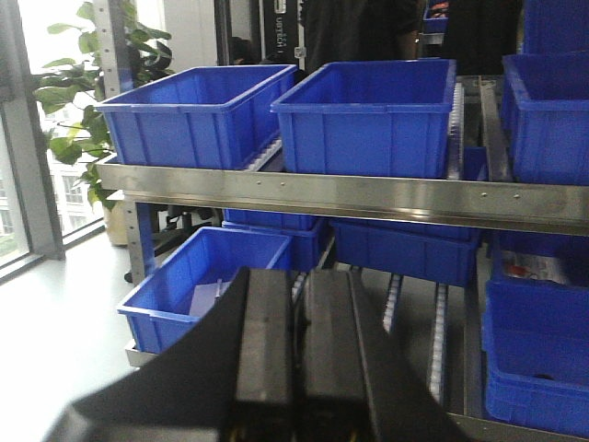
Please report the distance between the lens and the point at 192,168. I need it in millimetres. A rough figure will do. 1076 mm
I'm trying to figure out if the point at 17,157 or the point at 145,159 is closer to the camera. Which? the point at 145,159
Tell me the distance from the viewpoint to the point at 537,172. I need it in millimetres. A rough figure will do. 858 mm
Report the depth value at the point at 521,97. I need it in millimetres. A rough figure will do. 829 mm
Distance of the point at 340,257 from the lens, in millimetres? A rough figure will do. 1587 mm
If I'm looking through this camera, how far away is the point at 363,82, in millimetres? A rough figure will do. 1303 mm
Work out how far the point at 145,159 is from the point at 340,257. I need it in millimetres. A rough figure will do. 772 mm
